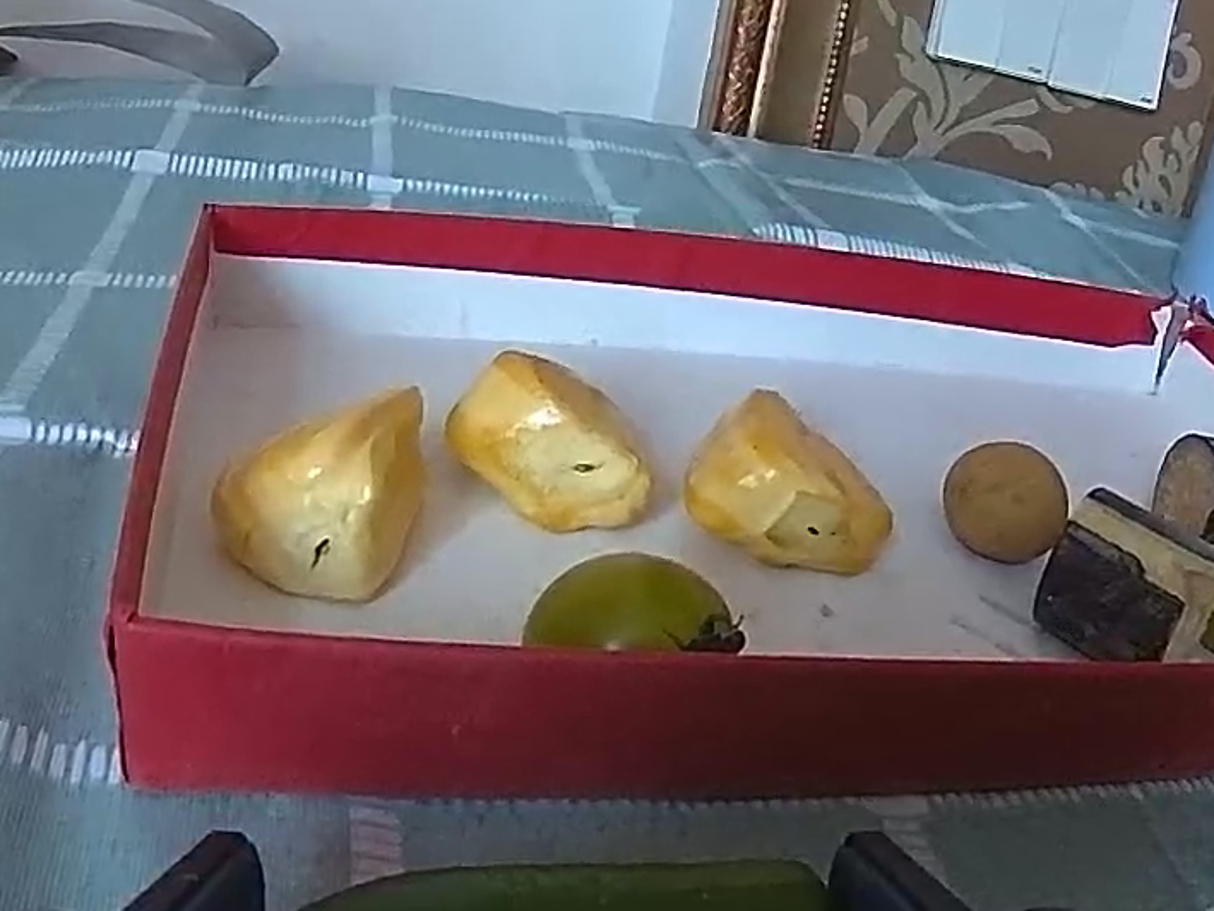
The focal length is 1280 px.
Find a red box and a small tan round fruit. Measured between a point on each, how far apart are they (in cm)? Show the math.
Red box: at (242, 689), depth ≈ 18.4 cm
Small tan round fruit: at (1004, 495), depth ≈ 28.9 cm
Gap in the image plane ≈ 15.6 cm
Depth gap = 28.9 - 18.4 = 10.5 cm
Distance = sqrt(gap in the image plane^2 + depth gap^2) = sqrt(15.6^2 + 10.5^2) = 18.8 cm
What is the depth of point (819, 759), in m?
0.21
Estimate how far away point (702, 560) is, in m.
0.28
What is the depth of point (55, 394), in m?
0.30
